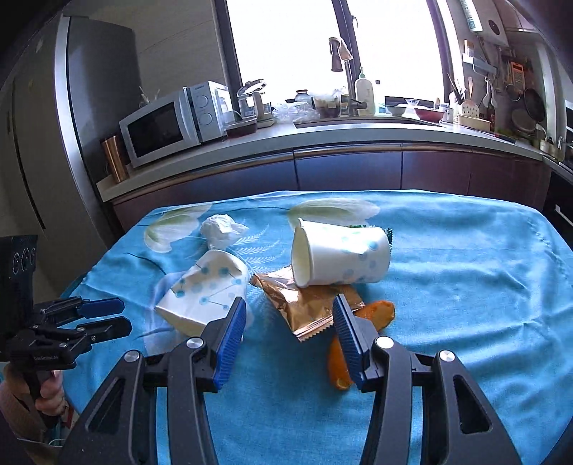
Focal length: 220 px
pixel (x=286, y=272) camera depth - 0.209 m
pixel (x=294, y=391) distance to camera - 0.137 m
viewer distance to pixel (x=311, y=278) - 0.155 m
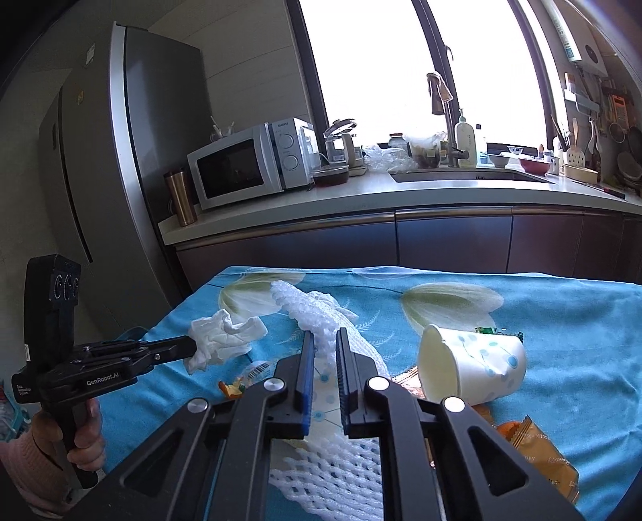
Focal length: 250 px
pixel (x=474, y=103) camera depth - 0.844 m
pixel (x=242, y=221) distance to camera - 0.651 m
viewer distance to pixel (x=145, y=143) - 0.604 m
